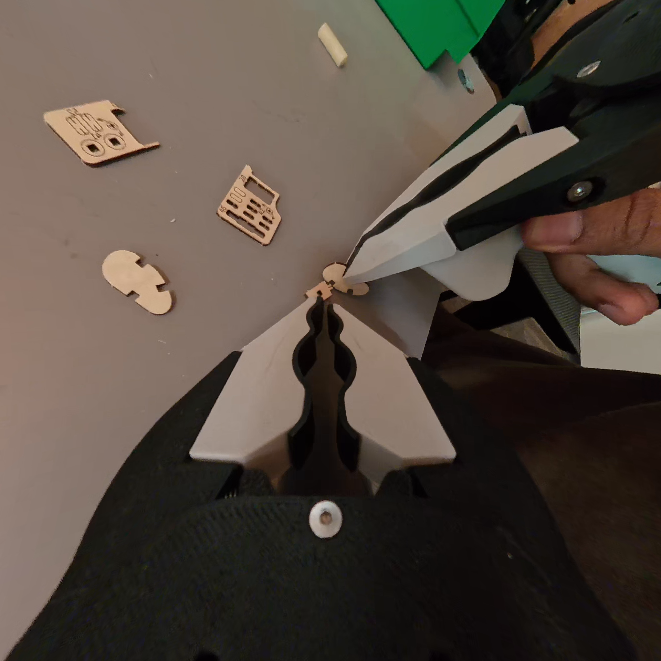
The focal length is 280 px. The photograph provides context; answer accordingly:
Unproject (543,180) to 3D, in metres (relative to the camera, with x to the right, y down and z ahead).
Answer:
(0.062, -0.044, 0.080)

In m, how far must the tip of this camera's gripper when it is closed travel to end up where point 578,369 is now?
0.199

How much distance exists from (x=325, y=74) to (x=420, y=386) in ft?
0.797

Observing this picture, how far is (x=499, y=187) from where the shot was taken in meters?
0.092

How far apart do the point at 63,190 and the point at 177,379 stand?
0.274 feet

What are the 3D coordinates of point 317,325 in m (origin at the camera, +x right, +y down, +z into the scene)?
(-0.005, -0.002, 0.117)

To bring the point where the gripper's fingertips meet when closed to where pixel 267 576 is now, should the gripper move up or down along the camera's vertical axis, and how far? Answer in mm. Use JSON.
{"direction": "down", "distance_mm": 53}

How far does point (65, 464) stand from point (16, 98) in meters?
0.135

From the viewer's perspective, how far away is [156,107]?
0.433ft

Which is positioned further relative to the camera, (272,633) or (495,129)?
(495,129)

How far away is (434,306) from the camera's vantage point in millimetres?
218

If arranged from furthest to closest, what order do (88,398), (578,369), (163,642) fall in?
1. (578,369)
2. (88,398)
3. (163,642)

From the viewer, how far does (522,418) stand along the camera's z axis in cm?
18.8

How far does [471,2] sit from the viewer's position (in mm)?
247

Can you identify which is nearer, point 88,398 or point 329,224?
point 88,398

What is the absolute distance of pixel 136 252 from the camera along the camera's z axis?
0.114 metres

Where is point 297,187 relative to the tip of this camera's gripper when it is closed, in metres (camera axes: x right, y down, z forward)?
(-0.020, -0.073, 0.016)

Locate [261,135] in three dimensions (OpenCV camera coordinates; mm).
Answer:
(-41, -114, 162)

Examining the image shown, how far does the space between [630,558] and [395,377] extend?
14.4cm

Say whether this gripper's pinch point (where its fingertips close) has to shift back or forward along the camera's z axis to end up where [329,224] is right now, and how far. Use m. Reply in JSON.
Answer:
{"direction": "forward", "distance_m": 0.024}

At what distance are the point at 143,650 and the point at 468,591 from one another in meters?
0.046

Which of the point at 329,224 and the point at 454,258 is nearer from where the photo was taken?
the point at 454,258

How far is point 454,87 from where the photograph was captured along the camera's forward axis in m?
0.336

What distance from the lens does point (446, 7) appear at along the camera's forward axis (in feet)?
0.839

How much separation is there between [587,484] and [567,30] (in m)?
2.527

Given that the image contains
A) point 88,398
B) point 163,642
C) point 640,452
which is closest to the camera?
point 163,642

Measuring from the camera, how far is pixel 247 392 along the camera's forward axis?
81 mm
